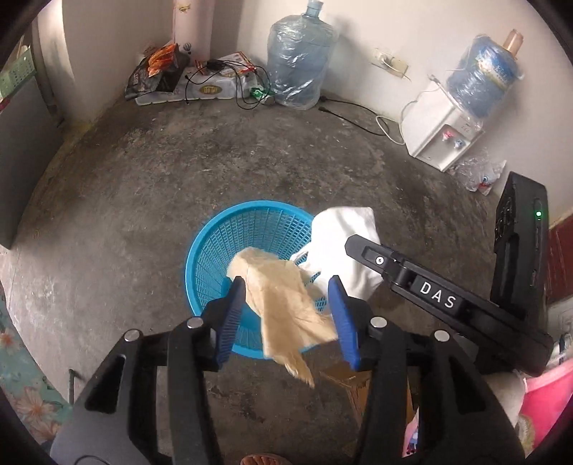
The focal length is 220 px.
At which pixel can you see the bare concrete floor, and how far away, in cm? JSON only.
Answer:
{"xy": [250, 161], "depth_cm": 67.7}

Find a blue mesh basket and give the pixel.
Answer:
[222, 246]

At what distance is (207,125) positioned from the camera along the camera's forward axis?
70.8cm

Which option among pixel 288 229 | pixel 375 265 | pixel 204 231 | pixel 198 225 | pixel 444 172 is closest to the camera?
pixel 375 265

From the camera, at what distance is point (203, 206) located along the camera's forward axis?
0.578 metres

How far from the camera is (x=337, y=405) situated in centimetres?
42.7

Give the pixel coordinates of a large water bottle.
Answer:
(301, 60)

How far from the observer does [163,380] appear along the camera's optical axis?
1.212 feet

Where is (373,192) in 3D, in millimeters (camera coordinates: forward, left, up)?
(739, -302, 125)

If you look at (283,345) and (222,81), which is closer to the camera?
(283,345)

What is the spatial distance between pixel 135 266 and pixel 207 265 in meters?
0.282

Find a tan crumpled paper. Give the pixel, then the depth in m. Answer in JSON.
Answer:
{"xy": [286, 304], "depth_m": 0.164}

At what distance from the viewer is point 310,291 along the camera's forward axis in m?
0.176

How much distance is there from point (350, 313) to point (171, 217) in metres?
0.575

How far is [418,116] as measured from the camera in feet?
2.763

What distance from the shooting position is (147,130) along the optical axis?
64.7 cm

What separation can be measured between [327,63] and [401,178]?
58.1 cm

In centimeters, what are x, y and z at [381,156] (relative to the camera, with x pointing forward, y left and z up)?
(84.5, -39.6, 30.5)

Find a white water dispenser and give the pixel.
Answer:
(444,136)

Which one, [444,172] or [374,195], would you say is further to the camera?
[444,172]

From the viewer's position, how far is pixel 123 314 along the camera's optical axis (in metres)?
0.407

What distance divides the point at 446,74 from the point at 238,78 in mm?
967
